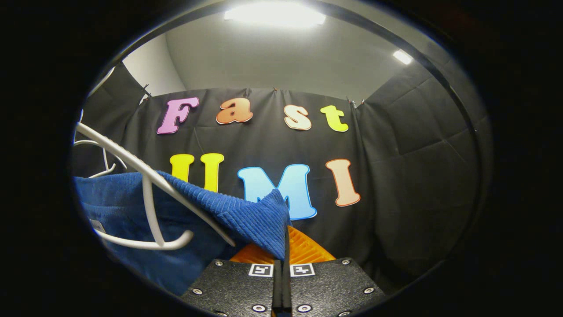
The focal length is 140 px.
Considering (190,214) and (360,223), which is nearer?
(190,214)

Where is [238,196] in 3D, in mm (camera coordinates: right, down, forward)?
(-205, 180, 610)

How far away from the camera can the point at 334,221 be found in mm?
634

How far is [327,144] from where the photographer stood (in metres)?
0.818

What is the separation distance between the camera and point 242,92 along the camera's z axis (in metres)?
0.875

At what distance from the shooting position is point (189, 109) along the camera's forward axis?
74.8 cm

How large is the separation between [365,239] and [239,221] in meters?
0.930

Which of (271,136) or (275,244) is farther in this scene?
(271,136)

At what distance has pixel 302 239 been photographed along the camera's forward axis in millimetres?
106

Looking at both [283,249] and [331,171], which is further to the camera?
[331,171]

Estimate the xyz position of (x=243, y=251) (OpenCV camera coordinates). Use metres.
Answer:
(-0.031, 0.080, 0.087)

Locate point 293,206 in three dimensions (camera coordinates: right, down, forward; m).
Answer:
(0.051, 0.233, 0.614)

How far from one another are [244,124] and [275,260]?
0.789 m

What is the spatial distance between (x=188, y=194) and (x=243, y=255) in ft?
0.248

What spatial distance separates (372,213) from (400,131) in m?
0.609

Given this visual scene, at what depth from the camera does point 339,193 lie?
697 millimetres

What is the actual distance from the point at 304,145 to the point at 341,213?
0.475m

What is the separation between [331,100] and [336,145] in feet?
1.631

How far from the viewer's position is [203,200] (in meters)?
0.105

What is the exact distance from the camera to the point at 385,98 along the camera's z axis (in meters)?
0.725

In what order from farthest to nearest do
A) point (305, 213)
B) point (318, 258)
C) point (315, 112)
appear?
1. point (315, 112)
2. point (305, 213)
3. point (318, 258)

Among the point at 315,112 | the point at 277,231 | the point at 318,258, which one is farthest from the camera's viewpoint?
the point at 315,112

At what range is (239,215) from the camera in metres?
0.104
